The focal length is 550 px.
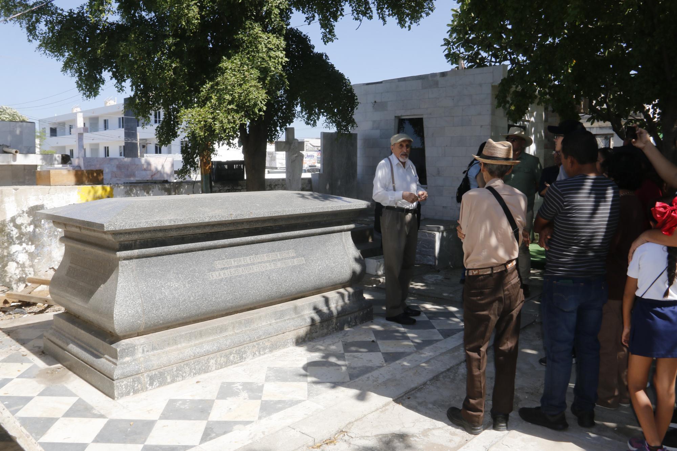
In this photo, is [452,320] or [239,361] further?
[452,320]

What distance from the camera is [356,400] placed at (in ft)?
12.9

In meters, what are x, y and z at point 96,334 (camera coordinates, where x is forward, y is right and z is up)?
(4.30, -1.89, -0.85)

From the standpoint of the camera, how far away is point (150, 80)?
29.1 ft

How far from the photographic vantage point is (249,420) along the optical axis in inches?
144

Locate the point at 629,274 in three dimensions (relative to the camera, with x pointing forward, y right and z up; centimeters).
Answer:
(319, 168, -29)

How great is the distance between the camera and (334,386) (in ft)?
13.8

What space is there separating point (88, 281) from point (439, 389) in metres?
2.88

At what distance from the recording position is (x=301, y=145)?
37.1 ft

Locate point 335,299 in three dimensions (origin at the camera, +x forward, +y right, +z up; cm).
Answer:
(555, -3, -74)

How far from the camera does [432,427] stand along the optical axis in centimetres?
362

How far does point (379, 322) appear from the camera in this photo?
19.3 feet

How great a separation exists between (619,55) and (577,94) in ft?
2.46

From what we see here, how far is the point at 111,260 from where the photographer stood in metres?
4.19

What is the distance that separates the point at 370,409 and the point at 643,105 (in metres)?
6.24

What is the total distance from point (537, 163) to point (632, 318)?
146 inches

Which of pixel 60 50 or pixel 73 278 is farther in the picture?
pixel 60 50

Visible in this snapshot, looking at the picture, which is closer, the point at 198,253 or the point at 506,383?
the point at 506,383

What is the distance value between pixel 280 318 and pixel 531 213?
348 centimetres

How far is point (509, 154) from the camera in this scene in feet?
11.6

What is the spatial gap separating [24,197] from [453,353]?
5661 millimetres

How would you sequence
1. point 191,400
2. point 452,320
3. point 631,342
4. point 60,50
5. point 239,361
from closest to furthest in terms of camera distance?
point 631,342, point 191,400, point 239,361, point 452,320, point 60,50

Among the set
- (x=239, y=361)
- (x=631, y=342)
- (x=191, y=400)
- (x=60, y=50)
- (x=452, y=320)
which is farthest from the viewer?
(x=60, y=50)
